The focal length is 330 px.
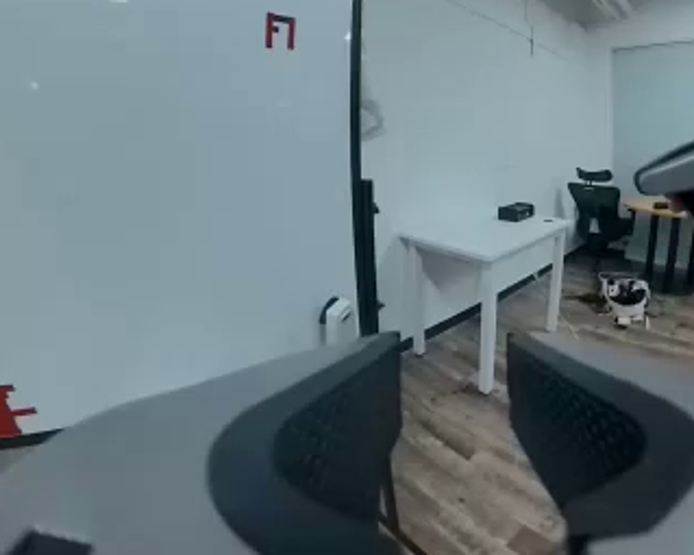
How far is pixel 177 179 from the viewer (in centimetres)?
43.8

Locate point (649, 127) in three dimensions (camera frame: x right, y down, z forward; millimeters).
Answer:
(2997, -1340, 2125)

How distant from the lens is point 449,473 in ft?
4.076

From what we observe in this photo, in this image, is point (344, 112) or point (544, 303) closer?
point (344, 112)

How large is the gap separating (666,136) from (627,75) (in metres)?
0.813

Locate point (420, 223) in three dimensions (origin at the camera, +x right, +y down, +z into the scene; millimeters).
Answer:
(420, -305, 1855)

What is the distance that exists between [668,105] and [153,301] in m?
3.983

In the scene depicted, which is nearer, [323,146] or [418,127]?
[323,146]

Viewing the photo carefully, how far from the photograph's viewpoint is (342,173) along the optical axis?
56.1 centimetres

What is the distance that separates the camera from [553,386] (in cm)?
7.3

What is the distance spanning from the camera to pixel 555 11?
6.365 feet

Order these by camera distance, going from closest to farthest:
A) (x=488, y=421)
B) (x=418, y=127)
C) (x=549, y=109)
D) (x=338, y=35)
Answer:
(x=338, y=35), (x=488, y=421), (x=418, y=127), (x=549, y=109)

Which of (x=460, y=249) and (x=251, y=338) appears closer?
(x=251, y=338)

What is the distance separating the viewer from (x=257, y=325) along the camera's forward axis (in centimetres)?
56.7

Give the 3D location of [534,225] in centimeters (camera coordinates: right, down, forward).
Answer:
(109.3, -26.5, 171.8)

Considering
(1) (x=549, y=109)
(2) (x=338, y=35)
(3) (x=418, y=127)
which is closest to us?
(2) (x=338, y=35)

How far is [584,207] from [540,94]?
1.167 m

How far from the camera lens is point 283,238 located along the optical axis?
54.5cm

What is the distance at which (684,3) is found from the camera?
1.325 m

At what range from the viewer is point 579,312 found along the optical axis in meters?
2.058

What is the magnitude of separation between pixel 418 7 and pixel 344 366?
6.711 feet

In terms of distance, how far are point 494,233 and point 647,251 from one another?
223.5cm

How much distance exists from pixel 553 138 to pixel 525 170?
567 mm
